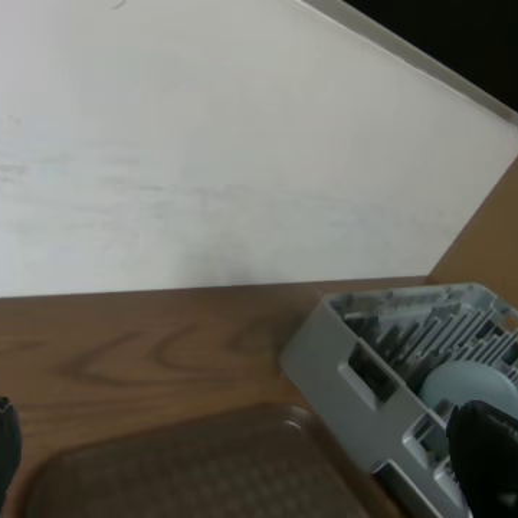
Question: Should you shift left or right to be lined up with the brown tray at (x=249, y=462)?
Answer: Right.

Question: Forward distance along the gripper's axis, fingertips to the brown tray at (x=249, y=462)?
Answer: 9.1 in.

